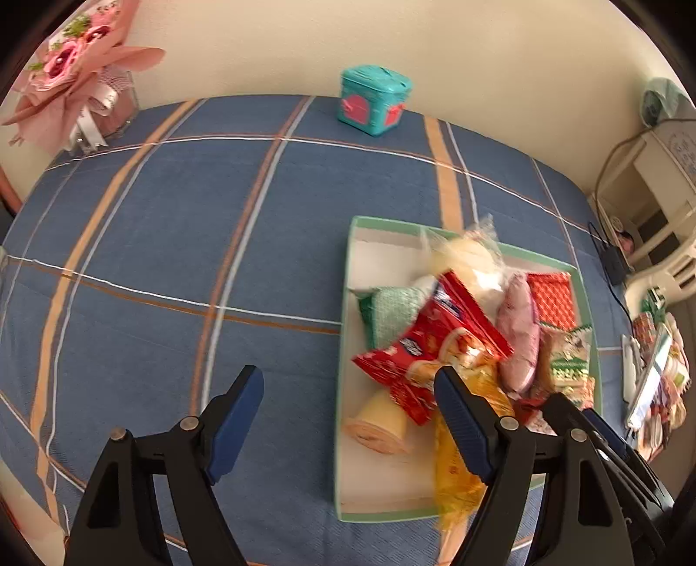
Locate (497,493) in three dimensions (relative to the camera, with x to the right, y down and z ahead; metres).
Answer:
(0.037, 0.048, 0.045)

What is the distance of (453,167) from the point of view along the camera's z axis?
310mm

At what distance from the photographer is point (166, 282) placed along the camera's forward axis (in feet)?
0.667

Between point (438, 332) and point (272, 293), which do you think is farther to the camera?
point (272, 293)

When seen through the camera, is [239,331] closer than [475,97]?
Yes

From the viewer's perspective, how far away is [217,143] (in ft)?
0.913

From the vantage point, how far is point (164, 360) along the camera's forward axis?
178 millimetres

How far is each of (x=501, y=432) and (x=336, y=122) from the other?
0.393 m

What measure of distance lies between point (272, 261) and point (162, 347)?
12.2 cm

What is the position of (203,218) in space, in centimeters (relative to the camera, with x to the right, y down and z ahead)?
(-14.4, -8.1, 23.3)

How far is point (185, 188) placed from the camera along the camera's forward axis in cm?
24.5

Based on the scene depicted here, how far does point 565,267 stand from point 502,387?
196 mm

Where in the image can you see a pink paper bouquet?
(74, 83)

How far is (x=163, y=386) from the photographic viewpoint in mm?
170

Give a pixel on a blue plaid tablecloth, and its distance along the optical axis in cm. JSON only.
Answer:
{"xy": [174, 244], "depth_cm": 21.8}

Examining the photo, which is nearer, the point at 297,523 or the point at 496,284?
the point at 297,523

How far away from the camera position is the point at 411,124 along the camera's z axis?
1.149 ft

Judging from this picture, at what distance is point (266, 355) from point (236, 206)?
15.4 centimetres

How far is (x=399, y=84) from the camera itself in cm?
25.6
